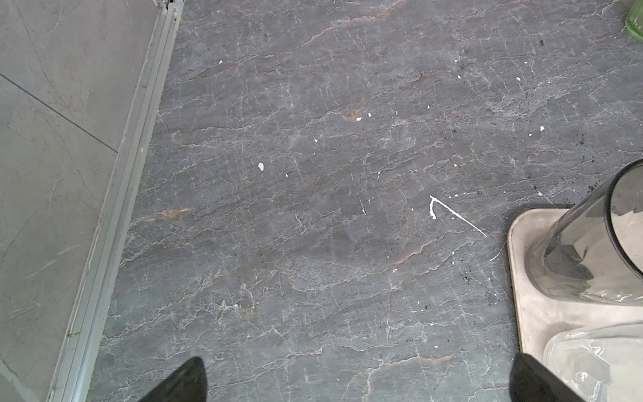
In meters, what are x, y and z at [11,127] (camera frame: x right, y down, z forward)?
(-0.312, -0.069, 0.357)

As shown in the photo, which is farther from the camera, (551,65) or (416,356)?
(551,65)

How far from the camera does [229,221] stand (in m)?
0.36

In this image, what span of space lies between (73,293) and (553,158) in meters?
0.59

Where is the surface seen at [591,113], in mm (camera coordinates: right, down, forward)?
(317, -96, 323)

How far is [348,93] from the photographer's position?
0.39 meters

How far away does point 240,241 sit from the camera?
1.154 ft

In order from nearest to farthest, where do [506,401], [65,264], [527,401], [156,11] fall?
1. [527,401]
2. [506,401]
3. [65,264]
4. [156,11]

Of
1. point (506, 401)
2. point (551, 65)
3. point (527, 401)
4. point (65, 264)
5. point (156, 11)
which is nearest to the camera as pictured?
point (527, 401)

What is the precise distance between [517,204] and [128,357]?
427mm

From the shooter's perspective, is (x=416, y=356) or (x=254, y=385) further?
(x=254, y=385)

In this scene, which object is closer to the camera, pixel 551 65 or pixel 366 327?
pixel 366 327

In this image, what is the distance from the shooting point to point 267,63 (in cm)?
43.1

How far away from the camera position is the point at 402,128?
36.1 centimetres

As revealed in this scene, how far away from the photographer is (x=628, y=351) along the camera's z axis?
15.8 centimetres

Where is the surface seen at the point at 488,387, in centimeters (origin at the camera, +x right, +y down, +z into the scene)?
(15.2, 15.8, 25.9)

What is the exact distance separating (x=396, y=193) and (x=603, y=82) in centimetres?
28.7

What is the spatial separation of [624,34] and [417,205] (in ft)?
1.15

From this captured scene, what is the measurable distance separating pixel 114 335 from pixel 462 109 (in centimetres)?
44.6

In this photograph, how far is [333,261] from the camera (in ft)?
1.06

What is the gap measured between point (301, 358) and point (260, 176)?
19.2cm

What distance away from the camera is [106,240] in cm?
40.4

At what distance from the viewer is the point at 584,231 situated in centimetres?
17.9
